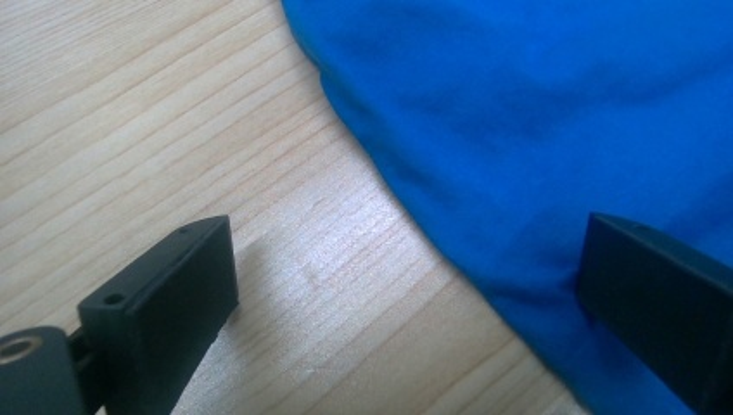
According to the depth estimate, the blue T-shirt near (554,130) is 9.9 centimeters from the camera.
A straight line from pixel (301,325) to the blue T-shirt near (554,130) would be 8.4 centimeters long.
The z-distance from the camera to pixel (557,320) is 8.8 centimeters.
